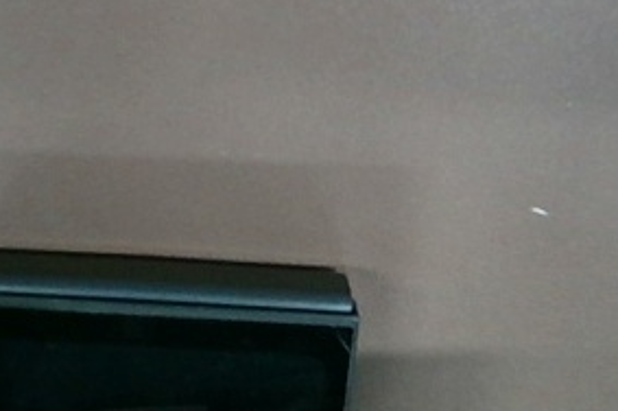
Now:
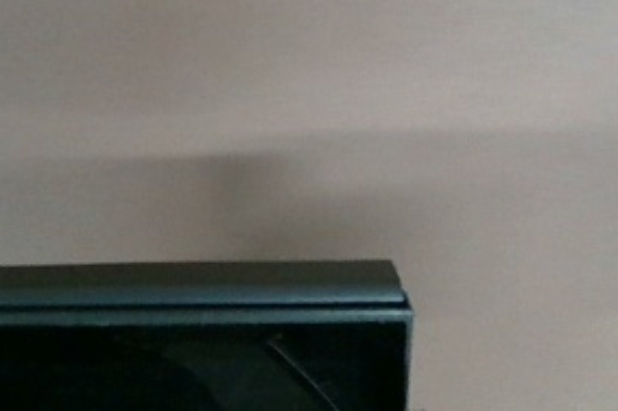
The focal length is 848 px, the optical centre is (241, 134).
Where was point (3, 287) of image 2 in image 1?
moved
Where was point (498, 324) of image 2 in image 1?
out of view
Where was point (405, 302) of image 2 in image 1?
moved
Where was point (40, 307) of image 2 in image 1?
moved
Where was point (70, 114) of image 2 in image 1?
out of view
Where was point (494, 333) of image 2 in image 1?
out of view
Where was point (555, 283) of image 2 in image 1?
out of view
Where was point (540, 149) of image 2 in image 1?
out of view
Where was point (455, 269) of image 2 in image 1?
out of view
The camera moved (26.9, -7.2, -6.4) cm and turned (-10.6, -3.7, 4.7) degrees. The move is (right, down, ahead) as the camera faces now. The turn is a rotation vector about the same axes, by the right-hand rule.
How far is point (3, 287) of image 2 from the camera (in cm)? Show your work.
Same point in image 1: it moved, so can't triangulate
Depth by eye ~ 13.2 cm
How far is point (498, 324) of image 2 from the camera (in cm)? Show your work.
Same point in image 1: out of view, so can't triangulate
Depth by eye ~ 20.7 cm
